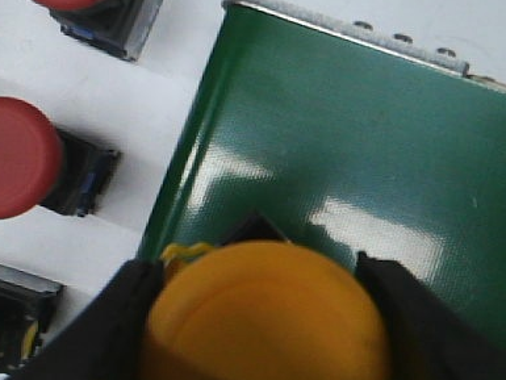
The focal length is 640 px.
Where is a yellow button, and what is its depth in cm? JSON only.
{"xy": [266, 368], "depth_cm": 9.7}
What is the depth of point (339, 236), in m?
0.20
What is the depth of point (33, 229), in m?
0.27
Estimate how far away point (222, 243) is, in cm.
16.0
